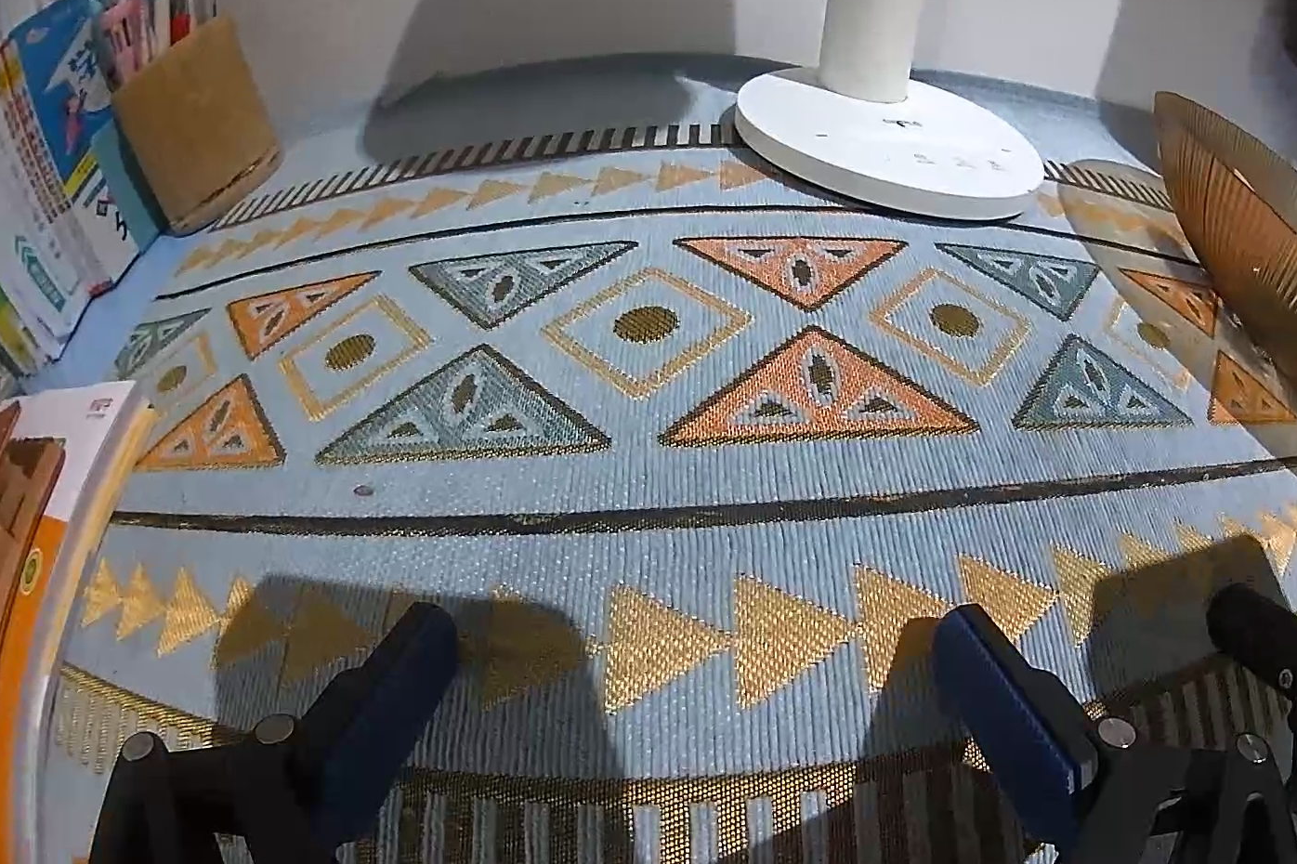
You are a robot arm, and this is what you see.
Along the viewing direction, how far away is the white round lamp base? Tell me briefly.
The camera is 8.3 inches from the white round lamp base.
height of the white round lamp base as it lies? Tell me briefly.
It's 0.7 inches tall.
